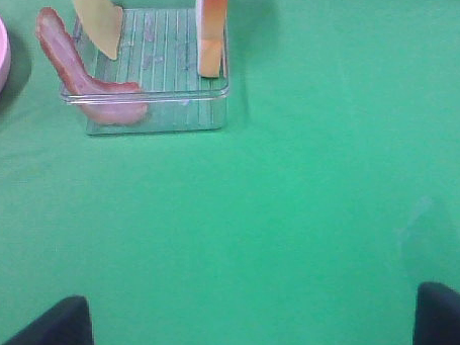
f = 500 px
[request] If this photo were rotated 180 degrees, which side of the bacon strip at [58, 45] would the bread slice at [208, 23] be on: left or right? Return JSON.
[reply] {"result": "left"}
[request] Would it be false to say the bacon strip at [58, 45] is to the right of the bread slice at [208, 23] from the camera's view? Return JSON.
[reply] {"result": "yes"}
